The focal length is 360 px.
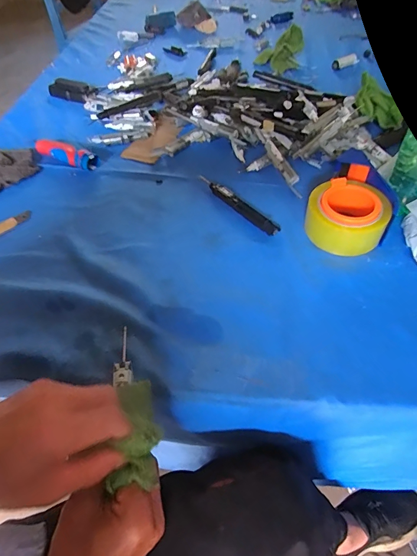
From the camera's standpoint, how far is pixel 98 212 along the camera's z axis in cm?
55.4

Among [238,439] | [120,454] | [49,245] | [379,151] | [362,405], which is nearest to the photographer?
[120,454]

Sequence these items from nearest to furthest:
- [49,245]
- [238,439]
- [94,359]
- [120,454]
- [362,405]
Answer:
1. [120,454]
2. [362,405]
3. [94,359]
4. [238,439]
5. [49,245]

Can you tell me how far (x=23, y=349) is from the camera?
15.61 inches

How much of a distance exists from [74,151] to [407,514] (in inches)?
34.09

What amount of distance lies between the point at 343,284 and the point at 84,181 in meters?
0.440

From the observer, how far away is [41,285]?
448 mm

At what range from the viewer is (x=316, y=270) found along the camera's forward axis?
46.2 cm

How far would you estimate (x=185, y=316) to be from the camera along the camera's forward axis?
0.424 metres

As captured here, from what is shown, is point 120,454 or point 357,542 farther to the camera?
point 357,542

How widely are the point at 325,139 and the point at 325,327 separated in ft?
1.110

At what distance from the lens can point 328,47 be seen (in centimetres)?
89.8

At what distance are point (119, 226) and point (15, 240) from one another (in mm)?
145

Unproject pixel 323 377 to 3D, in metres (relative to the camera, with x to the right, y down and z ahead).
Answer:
(0.119, 0.103, 0.373)

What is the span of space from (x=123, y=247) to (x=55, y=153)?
254 millimetres

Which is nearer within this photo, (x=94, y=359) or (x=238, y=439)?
(x=94, y=359)

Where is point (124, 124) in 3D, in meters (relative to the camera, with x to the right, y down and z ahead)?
(-0.157, -0.289, 0.679)

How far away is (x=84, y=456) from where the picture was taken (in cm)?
27.3

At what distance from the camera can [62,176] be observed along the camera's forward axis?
608 millimetres

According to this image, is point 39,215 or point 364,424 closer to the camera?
point 364,424

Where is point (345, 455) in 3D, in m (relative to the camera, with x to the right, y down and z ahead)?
(0.179, 0.232, 0.471)

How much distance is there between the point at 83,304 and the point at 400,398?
1.178ft

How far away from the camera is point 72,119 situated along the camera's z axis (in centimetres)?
74.2
